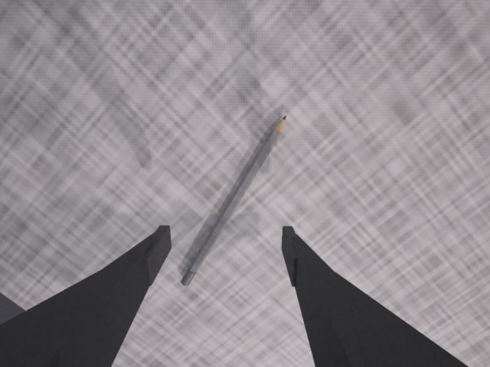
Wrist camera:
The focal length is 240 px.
- fingertips to the pencil: 2.7cm.
- end effector approach offset of the point at 123,56: 3.2cm.
- pre-approach gripper alignment for the point at 123,56: Left: 6.5cm, up: 11.0cm.
- TCP line-up move for the point at 200,309: Left: 2.4cm, down: 8.0cm.
- the point at 1,83 left/right of gripper: Left.
